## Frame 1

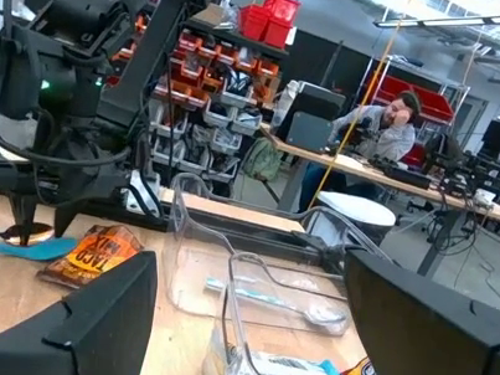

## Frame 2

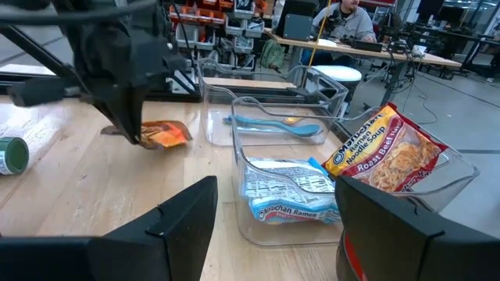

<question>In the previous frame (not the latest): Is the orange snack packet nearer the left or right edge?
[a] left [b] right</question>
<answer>a</answer>
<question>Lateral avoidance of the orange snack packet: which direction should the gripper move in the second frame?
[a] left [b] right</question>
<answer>a</answer>
